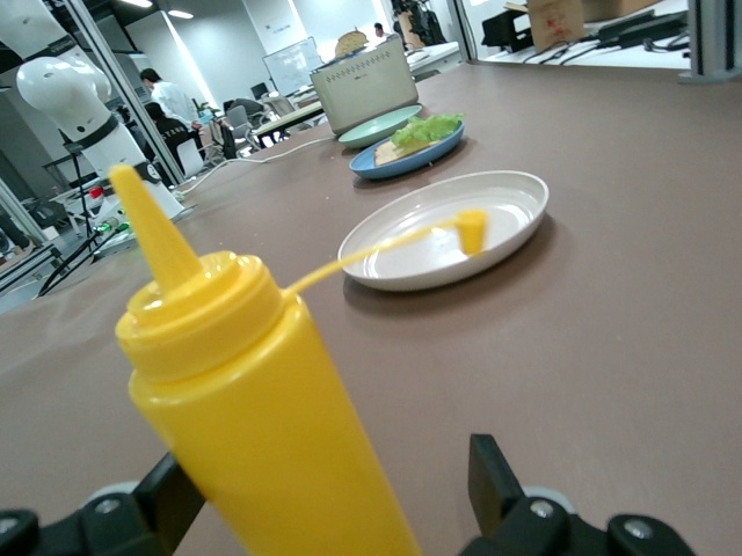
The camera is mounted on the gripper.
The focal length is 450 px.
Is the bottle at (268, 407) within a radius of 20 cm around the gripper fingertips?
yes
